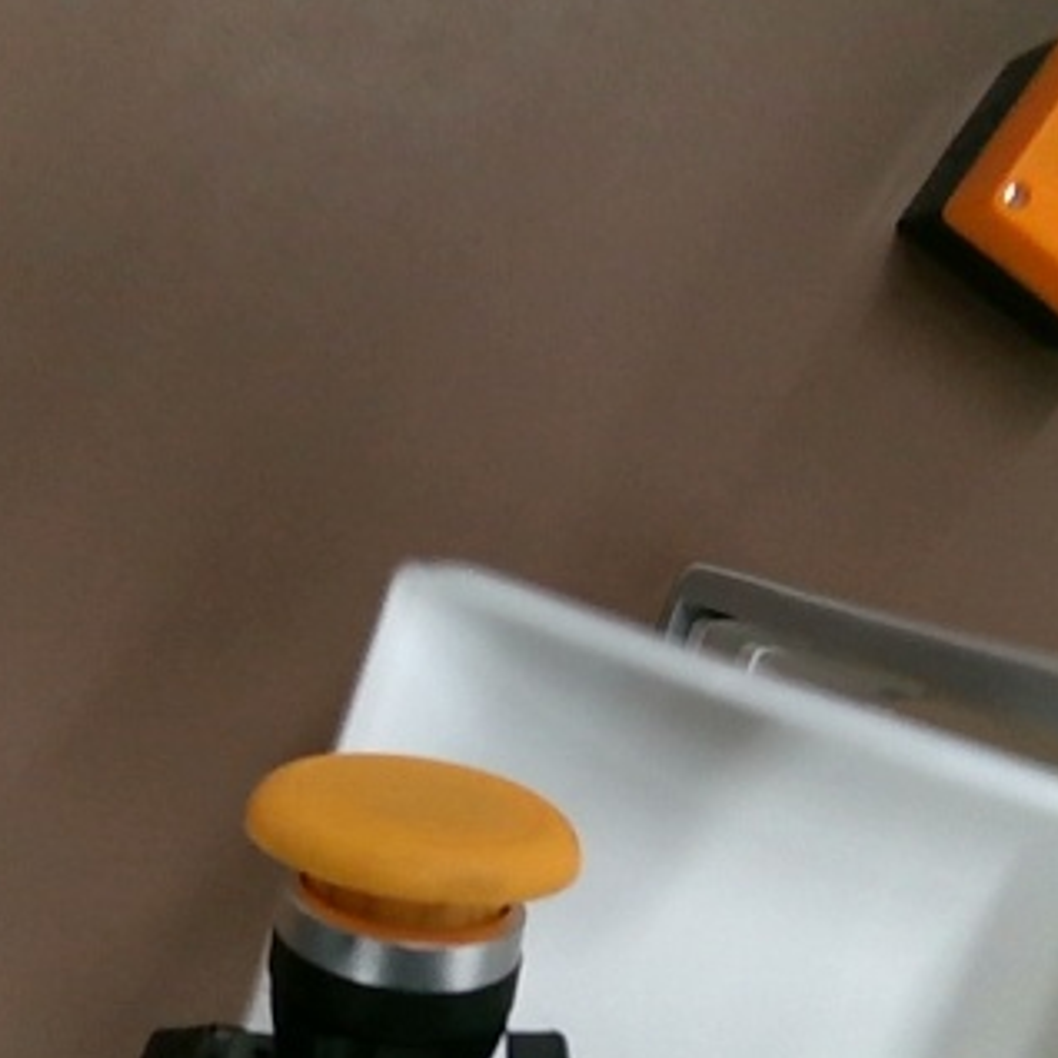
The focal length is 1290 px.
The button sits 15.2 cm from the camera.
Tip to tip, the button measures about 4.0 cm.
